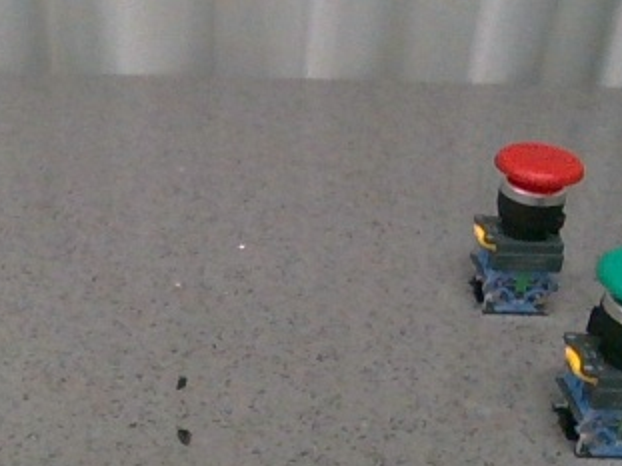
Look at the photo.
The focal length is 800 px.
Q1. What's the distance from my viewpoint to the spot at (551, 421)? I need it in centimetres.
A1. Approximately 33.2 centimetres.

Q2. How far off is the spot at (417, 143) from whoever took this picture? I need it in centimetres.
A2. Approximately 58.9 centimetres.

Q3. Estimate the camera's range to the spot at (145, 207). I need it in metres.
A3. Approximately 0.471 metres.

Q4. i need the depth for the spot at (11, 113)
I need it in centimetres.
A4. Approximately 60.1 centimetres.

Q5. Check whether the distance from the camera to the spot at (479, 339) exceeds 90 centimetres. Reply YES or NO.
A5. NO.

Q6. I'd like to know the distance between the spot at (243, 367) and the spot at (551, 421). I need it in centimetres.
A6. Approximately 12.7 centimetres.

